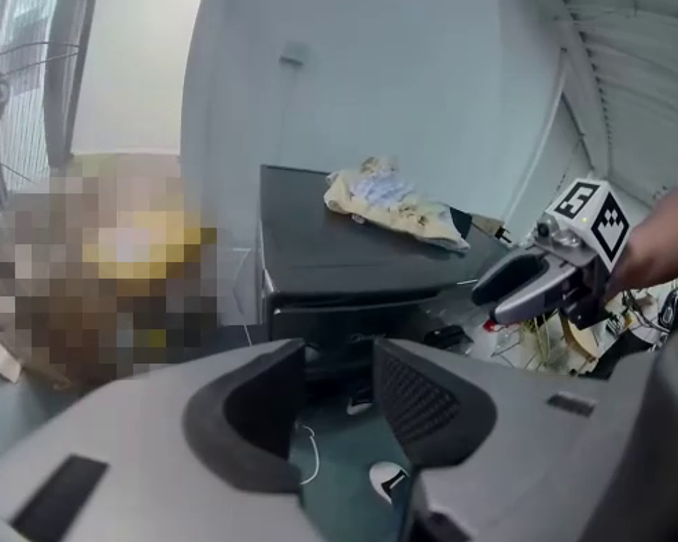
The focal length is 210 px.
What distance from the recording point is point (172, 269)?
1.856 ft

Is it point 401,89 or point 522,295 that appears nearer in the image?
point 522,295

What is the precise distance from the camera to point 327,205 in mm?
354

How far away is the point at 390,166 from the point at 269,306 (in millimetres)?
452

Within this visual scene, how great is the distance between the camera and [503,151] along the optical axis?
3.518 feet

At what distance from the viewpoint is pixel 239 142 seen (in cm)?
64.0

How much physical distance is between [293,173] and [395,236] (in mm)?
353

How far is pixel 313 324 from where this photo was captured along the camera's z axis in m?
0.204

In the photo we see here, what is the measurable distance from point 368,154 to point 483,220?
48.32 inches

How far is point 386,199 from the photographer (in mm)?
351

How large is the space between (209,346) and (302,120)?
3.593 ft

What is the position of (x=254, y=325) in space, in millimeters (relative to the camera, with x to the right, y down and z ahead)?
(-445, 300, 1055)

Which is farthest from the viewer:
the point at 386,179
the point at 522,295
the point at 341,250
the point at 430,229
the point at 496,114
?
the point at 496,114

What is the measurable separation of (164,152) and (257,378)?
4.311 ft

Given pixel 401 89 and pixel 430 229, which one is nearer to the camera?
pixel 430 229

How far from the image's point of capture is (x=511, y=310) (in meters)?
0.175

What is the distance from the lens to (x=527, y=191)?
143.7 centimetres

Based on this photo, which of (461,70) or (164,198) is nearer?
(461,70)

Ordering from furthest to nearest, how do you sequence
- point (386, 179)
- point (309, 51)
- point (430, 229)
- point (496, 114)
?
point (496, 114)
point (309, 51)
point (386, 179)
point (430, 229)

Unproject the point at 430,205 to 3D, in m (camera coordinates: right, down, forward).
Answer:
(0.213, -0.149, 0.440)

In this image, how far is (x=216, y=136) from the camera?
597mm

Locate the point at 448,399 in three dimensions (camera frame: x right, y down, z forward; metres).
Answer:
(0.038, 0.047, 0.064)

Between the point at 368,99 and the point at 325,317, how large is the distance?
0.879 m
